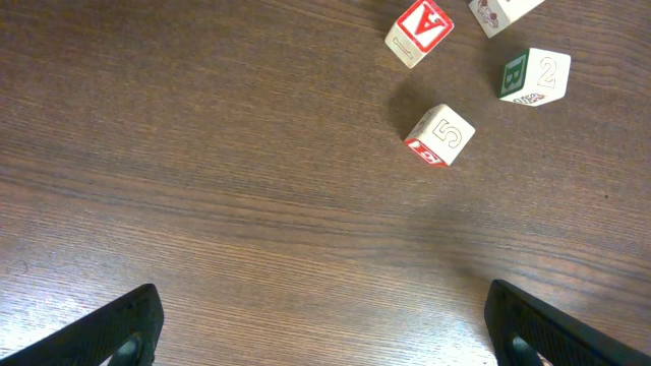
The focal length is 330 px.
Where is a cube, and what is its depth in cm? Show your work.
Pixel: (441, 133)
Edges: (421, 120), (459, 152)
Span in the image = √((459 − 421)² + (152 − 120)²) = 50 px
True span ≈ 3.3 cm
Distance = focal length × true span / span in the image = 330 × 3.3 / 50 = 21.8 cm
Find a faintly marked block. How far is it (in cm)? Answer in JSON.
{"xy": [536, 72], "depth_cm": 22.4}
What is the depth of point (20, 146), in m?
0.23
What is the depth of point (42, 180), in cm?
23.0
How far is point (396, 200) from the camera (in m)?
0.25
